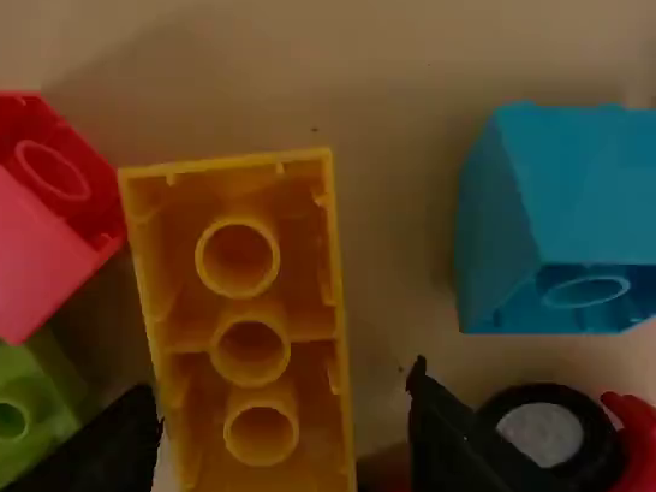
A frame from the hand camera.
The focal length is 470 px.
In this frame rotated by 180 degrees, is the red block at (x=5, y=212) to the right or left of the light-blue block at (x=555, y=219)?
right
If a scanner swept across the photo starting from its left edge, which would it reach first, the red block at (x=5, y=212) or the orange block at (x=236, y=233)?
the red block
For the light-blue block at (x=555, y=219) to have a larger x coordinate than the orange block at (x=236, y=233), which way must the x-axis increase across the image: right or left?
right
